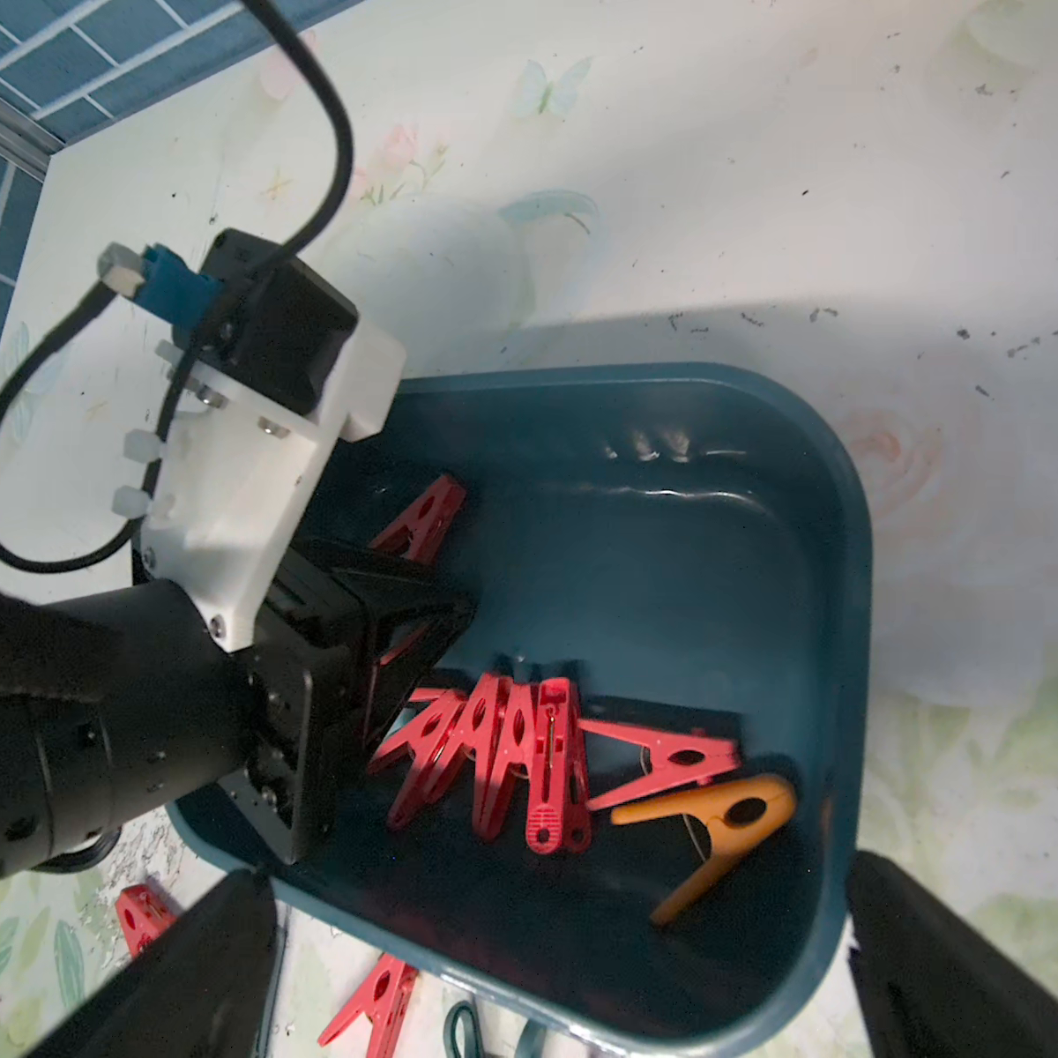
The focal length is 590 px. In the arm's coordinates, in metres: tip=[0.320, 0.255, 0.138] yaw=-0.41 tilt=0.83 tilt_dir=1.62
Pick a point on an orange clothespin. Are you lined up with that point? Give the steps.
Orange clothespin: at (743, 809)
Spot straight below the gripper: (695, 807)
Error right in the image ≈ 0.013 m
Error up in the image ≈ -0.001 m
Image right, in the arm's axes = (cos(yaw), sin(yaw)) = (cos(-0.41), sin(-0.41)) = (0.917, -0.399)
Image up, in the arm's axes = (-sin(yaw), cos(yaw)) = (0.399, 0.917)
Move = error right * image right + error up * image up = 0.013 * (0.917, -0.399) + (-0.001) * (0.399, 0.917) = (0.012, -0.006) m
Target = tip + move = (0.320, 0.255) + (0.012, -0.006) = (0.332, 0.249) m
Distance to move = sqrt(0.012^2 + (-0.006)^2) = 0.013 m
Lined up (within 0.02 m)? 0.013 < 0.02, so yes
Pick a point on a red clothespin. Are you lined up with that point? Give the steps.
Red clothespin: at (379, 1001)
Spot straight below the gripper: (695, 807)
Error right in the image ≈ -0.128 m
Error up in the image ≈ -0.075 m
Image right, in the arm's axes = (cos(yaw), sin(yaw)) = (cos(-0.41), sin(-0.41)) = (0.917, -0.399)
Image up, in the arm's axes = (-sin(yaw), cos(yaw)) = (0.399, 0.917)
Move = error right * image right + error up * image up = -0.128 * (0.917, -0.399) + (-0.075) * (0.399, 0.917) = (-0.147, -0.018) m
Target = tip + move = (0.320, 0.255) + (-0.147, -0.018) = (0.173, 0.237) m
Distance to move = sqrt((-0.147)^2 + (-0.018)^2) = 0.148 m
Lined up (within 0.02 m)? 0.148 >= 0.02, so no
